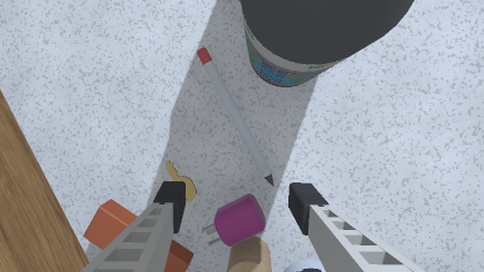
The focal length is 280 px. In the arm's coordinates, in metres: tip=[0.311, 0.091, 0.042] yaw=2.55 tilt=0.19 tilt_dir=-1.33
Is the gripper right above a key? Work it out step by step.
Key: pixel (190, 184)
Spot straight below the gripper: (246, 155)
Offset right in the picture ≈ -0.050 m
Offset up in the picture ≈ -0.028 m
Picture right, in the arm's axes = (cos(yaw), sin(yaw)) = (cos(2.55), sin(2.55)) = (-0.830, 0.558)
Picture up, in the arm's axes = (-sin(yaw), cos(yaw)) = (-0.558, -0.830)
Move = offset right × picture right + offset up × picture up = -0.050 × (-0.830, 0.558) + (-0.028) × (-0.558, -0.830) = (0.057, -0.005) m
Goal = tip + move = (0.311, 0.091) + (0.057, -0.005) = (0.368, 0.086) m
Length of the move = √(0.057² + (-0.005)²) = 0.057 m
Lined up (within 0.02 m)? 0.057 ≥ 0.02, so no
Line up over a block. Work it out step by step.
Block: pixel (116, 221)
Spot straight below the gripper: (246, 155)
Offset right in the picture ≈ -0.113 m
Offset up in the picture ≈ -0.059 m
Picture right, in the arm's axes = (cos(yaw), sin(yaw)) = (cos(2.55), sin(2.55)) = (-0.830, 0.558)
Picture up, in the arm's axes = (-sin(yaw), cos(yaw)) = (-0.558, -0.830)
Move = offset right × picture right + offset up × picture up = -0.113 × (-0.830, 0.558) + (-0.059) × (-0.558, -0.830) = (0.127, -0.014) m
Goal = tip + move = (0.311, 0.091) + (0.127, -0.014) = (0.438, 0.077) m
Length of the move = √(0.127² + (-0.014)²) = 0.128 m
Lined up to begin with (within 0.02 m)? 0.128 ≥ 0.02, so no
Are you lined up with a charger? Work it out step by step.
Charger: pixel (237, 221)
Spot straight below the gripper: (246, 155)
Offset right in the picture ≈ -0.006 m
Offset up in the picture ≈ -0.047 m
Picture right, in the arm's axes = (cos(yaw), sin(yaw)) = (cos(2.55), sin(2.55)) = (-0.830, 0.558)
Picture up, in the arm's axes = (-sin(yaw), cos(yaw)) = (-0.558, -0.830)
Move = offset right × picture right + offset up × picture up = -0.006 × (-0.830, 0.558) + (-0.047) × (-0.558, -0.830) = (0.031, 0.036) m
Goal = tip + move = (0.311, 0.091) + (0.031, 0.036) = (0.342, 0.127) m
Length of the move = √(0.031² + 0.036²) = 0.048 m
Lined up (within 0.02 m)? 0.048 ≥ 0.02, so no
